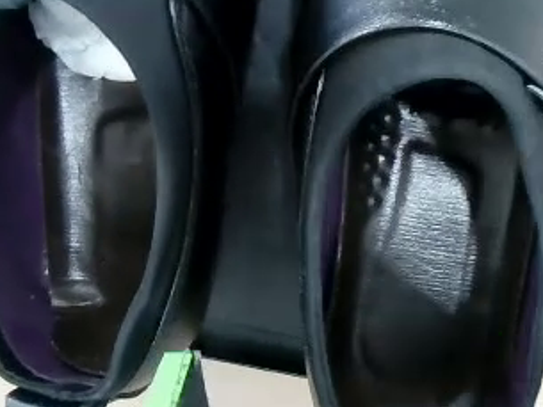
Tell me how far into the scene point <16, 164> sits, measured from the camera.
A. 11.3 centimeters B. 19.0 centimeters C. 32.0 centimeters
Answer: B
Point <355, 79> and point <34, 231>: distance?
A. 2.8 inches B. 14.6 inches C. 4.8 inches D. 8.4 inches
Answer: C
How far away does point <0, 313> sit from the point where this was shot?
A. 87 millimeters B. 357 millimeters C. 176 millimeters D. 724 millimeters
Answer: C
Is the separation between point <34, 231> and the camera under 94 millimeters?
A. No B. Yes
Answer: A
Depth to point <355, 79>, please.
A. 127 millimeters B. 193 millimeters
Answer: A
